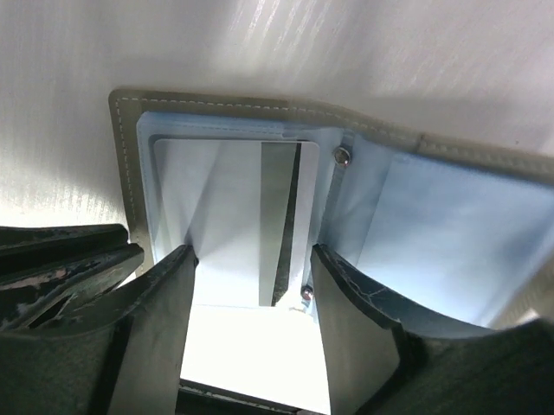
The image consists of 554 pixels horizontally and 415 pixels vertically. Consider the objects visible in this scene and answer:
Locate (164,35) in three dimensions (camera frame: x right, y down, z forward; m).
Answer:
(-0.034, -0.052, 0.111)

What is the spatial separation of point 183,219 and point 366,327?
0.289 ft

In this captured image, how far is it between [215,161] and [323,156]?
3.8cm

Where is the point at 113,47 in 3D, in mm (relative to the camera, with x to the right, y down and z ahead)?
(-51, -49, 113)

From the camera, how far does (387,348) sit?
0.067m

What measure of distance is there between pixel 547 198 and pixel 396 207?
0.189 feet

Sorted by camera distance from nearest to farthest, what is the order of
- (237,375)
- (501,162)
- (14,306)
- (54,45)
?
(14,306) < (54,45) < (501,162) < (237,375)

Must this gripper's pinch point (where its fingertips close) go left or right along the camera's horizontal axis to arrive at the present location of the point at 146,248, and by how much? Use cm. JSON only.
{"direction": "left", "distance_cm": 4.4}

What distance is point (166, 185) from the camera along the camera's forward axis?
0.137 meters

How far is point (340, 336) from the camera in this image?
0.102 metres

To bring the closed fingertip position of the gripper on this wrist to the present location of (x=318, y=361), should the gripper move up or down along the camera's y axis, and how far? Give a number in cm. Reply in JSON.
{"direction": "down", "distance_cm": 6.9}

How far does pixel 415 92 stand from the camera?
0.124 meters

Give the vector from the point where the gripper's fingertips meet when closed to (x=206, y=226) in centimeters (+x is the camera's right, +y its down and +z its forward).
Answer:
(-1.8, -1.0, -0.2)

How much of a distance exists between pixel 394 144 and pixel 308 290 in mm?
75

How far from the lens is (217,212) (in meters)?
0.144

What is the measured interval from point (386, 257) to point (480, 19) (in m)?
0.092

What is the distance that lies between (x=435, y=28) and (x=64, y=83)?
11.7 centimetres

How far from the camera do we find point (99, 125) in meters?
0.127

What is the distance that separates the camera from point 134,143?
0.130 meters

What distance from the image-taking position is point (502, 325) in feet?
0.638

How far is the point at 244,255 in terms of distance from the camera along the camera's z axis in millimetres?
157

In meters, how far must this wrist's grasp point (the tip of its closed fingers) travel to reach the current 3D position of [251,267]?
0.015

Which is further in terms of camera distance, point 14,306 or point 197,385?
point 197,385

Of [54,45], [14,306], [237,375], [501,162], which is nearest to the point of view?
[14,306]

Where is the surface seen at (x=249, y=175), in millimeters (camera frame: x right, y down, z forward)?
(-10, -12, 135)

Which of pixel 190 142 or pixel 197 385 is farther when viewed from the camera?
pixel 197 385

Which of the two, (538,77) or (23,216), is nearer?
(538,77)
